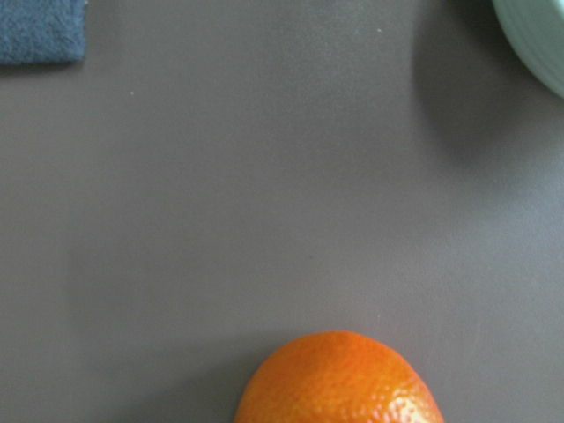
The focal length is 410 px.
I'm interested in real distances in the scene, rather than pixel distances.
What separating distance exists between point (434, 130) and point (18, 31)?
6.50 inches

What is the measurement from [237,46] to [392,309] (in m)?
0.124

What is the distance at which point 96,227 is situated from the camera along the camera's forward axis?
0.531ft

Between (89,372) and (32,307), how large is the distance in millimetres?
34

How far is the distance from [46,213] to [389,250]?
0.452ft

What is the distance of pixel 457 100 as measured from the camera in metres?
0.168

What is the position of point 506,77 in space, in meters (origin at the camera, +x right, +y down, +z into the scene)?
(0.093, -0.055, 0.169)

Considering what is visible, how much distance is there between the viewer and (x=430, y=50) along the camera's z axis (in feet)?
0.551

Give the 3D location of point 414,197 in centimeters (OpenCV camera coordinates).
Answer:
(5.4, -0.5, 16.7)

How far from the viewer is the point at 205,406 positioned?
0.162m

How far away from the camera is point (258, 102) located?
0.165 m

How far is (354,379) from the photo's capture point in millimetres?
116

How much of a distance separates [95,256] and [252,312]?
6.6cm

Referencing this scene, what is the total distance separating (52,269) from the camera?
0.161 metres

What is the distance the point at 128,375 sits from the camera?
0.529 ft

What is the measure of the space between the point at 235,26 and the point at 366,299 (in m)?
0.123

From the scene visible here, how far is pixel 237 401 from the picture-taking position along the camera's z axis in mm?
162

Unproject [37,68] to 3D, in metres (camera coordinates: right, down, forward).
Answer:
(-0.098, -0.057, 0.162)
